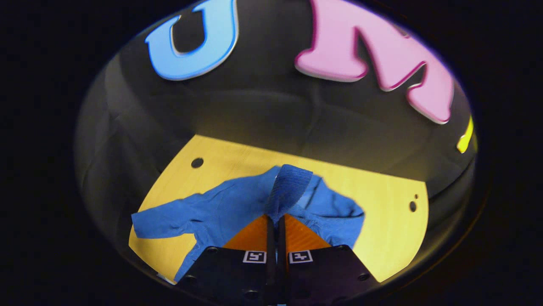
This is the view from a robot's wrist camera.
> Distance, the spot at pixel (166,127) to the blue jacket near (237,204)?
A straight line from the spot at pixel (166,127) to the blue jacket near (237,204) would be 22.9 inches long.
> In this picture, how far from the camera is the blue jacket near (237,204)?
The blue jacket near (237,204) lies at roughly 13.6 inches from the camera.
> What's the camera's distance to the spot at pixel (166,127)?
From where the picture was taken, the spot at pixel (166,127) is about 20.8 inches away.
> Looking at this photo, is the spot at pixel (370,139) or the spot at pixel (184,168) farther from where the picture was taken?
Checking the spot at pixel (370,139) against the spot at pixel (184,168), the farther from the camera turns out to be the spot at pixel (184,168).
> Along the viewing direction, how far away is the spot at pixel (377,177)?
The depth of the spot at pixel (377,177) is 14.9 inches.
